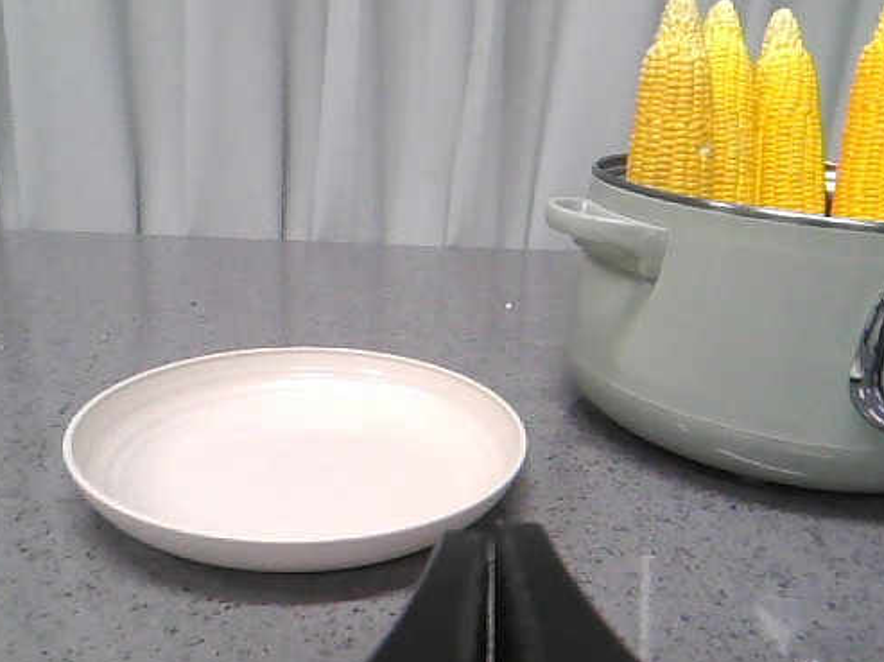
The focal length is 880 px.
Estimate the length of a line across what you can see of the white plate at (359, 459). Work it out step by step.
Physical span ≈ 18.3 cm
Endpoints: (65, 459), (522, 459)
Span in the image = 522 - 65 = 457 px
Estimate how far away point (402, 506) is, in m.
0.373
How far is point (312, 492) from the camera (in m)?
0.383
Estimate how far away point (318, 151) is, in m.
0.831
